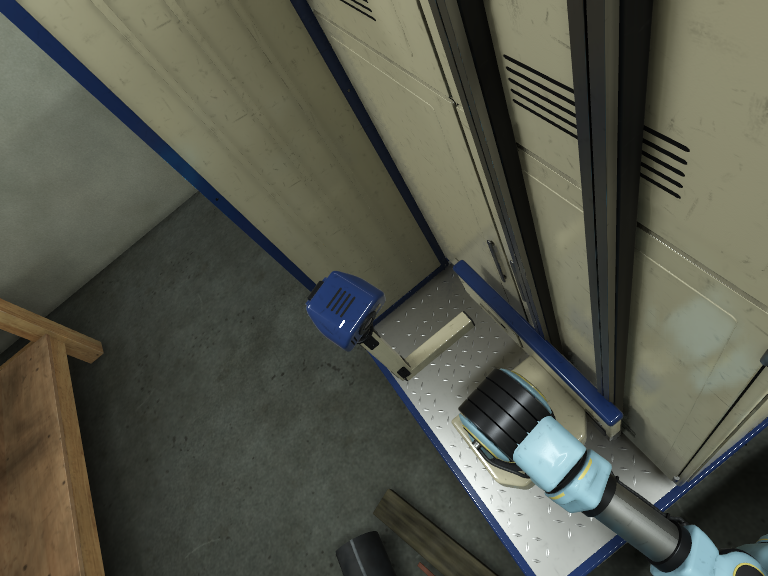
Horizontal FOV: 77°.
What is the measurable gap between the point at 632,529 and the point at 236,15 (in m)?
0.945

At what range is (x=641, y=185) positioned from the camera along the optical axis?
337 mm

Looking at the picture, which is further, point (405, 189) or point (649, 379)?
point (405, 189)

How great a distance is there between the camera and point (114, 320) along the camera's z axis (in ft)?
6.837

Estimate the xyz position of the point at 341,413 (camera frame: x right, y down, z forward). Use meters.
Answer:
(-0.128, 0.379, 1.462)

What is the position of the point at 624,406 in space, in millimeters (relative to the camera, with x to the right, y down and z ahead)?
(403, 198, 810)

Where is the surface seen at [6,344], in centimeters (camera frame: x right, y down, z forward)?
(-177.9, 26.6, 228.0)

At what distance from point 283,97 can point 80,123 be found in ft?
4.893

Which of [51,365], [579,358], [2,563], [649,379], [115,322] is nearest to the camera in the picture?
[649,379]

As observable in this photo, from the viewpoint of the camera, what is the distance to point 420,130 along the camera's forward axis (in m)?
0.694

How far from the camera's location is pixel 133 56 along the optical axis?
2.161ft

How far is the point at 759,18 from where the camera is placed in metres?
0.193

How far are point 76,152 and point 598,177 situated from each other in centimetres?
215.3

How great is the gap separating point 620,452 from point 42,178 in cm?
219.7

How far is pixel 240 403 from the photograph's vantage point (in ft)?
5.326

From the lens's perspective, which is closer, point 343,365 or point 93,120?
point 343,365

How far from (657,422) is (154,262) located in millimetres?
2063

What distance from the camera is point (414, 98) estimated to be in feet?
2.029

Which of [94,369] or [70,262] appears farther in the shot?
[70,262]

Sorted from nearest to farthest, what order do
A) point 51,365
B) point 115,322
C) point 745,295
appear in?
point 745,295 → point 51,365 → point 115,322

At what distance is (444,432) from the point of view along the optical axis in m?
1.154

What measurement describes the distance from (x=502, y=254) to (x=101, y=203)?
1.950m

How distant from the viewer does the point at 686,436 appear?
25.43 inches
